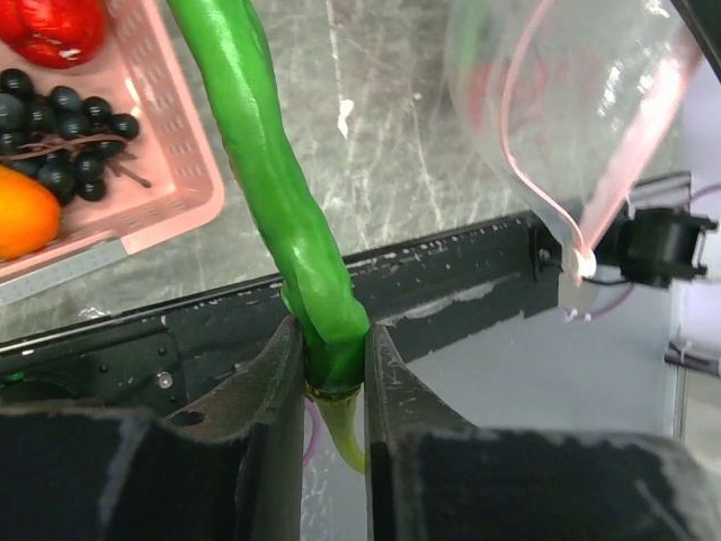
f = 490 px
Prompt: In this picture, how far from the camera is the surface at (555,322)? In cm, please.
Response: Approximately 63 cm.

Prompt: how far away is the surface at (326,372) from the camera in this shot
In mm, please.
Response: Approximately 130 mm.

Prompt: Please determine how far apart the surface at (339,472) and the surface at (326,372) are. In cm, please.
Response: Approximately 38 cm.

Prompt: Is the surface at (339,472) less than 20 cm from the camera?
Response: No.

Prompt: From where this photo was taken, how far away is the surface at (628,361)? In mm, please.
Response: Approximately 748 mm.

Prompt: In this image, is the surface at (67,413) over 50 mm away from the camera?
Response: No.

